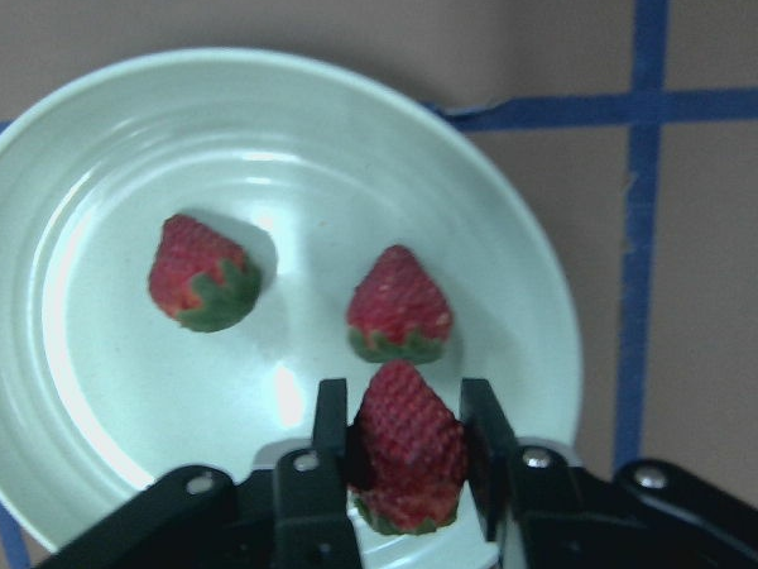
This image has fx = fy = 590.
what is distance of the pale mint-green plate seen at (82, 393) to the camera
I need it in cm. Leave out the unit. 20.5
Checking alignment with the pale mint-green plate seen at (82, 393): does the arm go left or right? left
